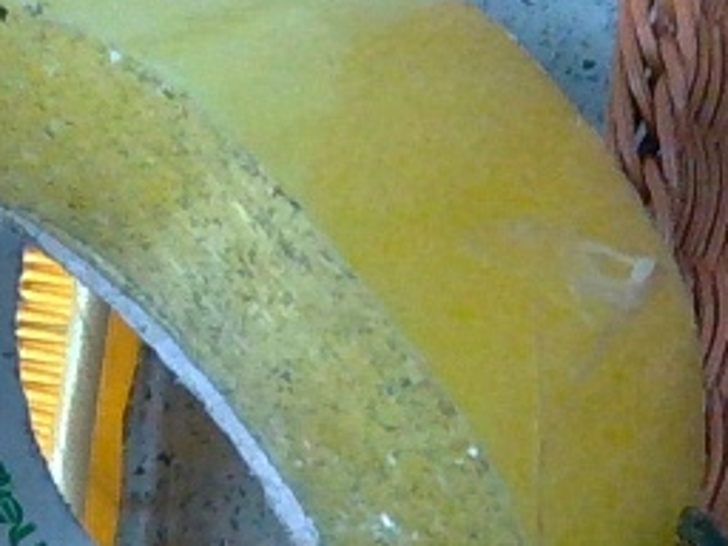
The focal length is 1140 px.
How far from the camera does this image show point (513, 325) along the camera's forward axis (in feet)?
0.274

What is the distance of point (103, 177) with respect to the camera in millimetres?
80

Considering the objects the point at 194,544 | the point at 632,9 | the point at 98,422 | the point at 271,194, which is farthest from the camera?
the point at 194,544

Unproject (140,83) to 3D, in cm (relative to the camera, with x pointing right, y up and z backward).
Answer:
(-1.5, 1.3, -7.7)

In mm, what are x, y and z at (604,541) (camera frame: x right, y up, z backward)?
(18, -20, -85)

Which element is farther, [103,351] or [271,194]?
[103,351]

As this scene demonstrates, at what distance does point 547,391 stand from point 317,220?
0.022 m

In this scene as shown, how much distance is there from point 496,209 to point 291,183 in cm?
2.1

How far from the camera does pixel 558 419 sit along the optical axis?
83 mm

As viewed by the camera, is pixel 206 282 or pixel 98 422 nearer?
pixel 206 282

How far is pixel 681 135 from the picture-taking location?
0.189 metres

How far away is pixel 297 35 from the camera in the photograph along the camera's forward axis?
90mm

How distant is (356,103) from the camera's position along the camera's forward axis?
0.087m

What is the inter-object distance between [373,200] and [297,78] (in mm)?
12

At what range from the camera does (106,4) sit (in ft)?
0.272

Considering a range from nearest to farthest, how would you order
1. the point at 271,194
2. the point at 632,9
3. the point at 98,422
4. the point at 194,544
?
1. the point at 271,194
2. the point at 632,9
3. the point at 98,422
4. the point at 194,544

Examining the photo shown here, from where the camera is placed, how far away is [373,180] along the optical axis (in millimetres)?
82

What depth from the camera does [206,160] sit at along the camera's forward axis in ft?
0.250

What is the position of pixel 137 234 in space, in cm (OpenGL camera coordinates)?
(-1.6, 0.3, -8.0)

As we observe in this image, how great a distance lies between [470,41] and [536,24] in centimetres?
17.8

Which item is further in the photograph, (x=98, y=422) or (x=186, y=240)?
(x=98, y=422)

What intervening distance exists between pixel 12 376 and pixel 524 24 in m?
0.166

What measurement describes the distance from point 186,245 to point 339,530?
0.89 inches
